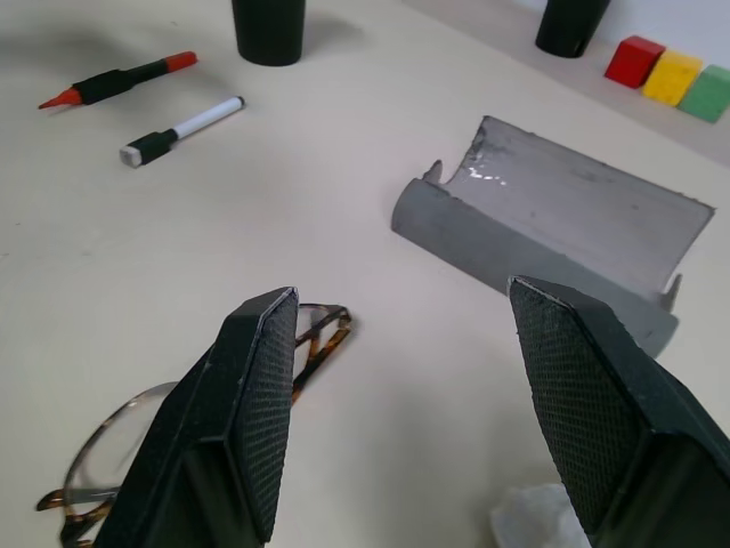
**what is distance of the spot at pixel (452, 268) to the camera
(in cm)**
26.2 cm.

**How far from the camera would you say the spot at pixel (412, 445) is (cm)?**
18.4 cm.

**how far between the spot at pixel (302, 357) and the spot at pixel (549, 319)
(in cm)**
14.2 cm.

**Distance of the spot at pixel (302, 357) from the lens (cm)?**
20.8 cm.

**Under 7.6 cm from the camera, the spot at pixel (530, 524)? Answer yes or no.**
No.

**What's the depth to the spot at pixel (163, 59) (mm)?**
365 mm.

